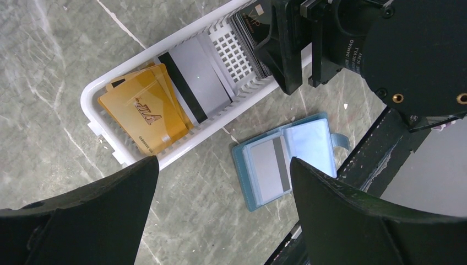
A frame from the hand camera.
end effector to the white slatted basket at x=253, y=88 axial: 158 mm
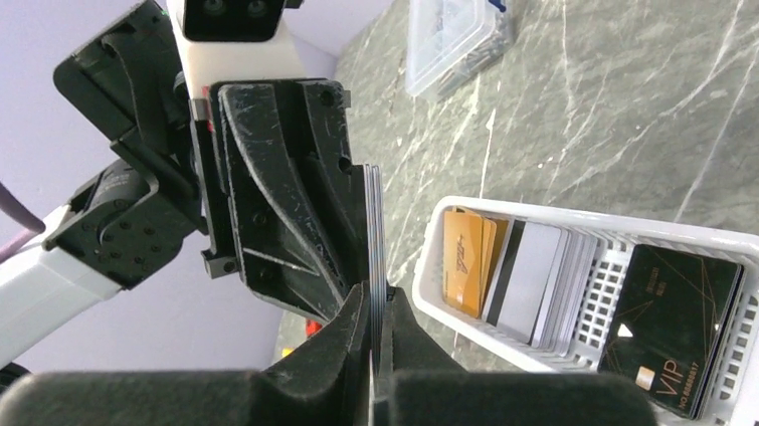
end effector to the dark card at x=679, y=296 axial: 49 mm
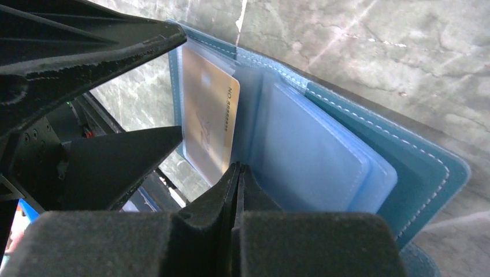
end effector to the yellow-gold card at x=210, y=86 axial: 25 mm
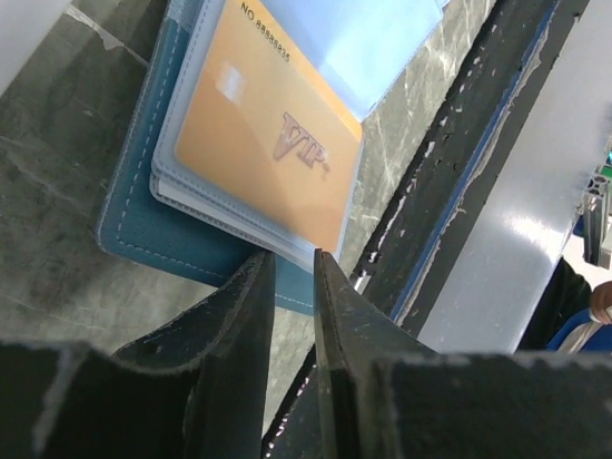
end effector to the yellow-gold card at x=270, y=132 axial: 25 mm
